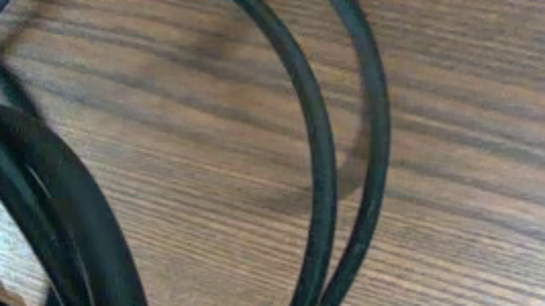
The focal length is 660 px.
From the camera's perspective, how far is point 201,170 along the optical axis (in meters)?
0.206

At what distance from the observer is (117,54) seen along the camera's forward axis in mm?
205

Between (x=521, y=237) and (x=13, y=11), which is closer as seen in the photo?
(x=521, y=237)

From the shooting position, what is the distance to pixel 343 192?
0.197 m

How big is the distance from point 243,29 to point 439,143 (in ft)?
0.205

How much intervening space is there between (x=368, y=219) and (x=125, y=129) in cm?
7.9

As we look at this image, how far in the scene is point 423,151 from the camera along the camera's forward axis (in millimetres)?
191

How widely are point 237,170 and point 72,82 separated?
61 mm

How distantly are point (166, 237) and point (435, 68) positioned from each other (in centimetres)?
9.4

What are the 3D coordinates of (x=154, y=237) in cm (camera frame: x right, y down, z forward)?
(-3.9, 2.8, 21.3)

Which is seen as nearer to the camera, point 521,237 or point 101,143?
point 521,237

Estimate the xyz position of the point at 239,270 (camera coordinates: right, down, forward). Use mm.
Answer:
(-11, 37, 209)

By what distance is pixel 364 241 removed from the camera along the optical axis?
19.4cm

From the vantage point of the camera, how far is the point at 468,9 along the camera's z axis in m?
0.182

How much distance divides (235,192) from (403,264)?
0.052 meters

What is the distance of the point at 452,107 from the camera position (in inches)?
7.36

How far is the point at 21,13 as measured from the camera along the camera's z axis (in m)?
0.209

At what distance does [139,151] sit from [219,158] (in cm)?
2.7

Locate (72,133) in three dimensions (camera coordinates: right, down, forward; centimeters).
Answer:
(-6.6, -0.7, 21.3)

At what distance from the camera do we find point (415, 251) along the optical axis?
7.71 inches
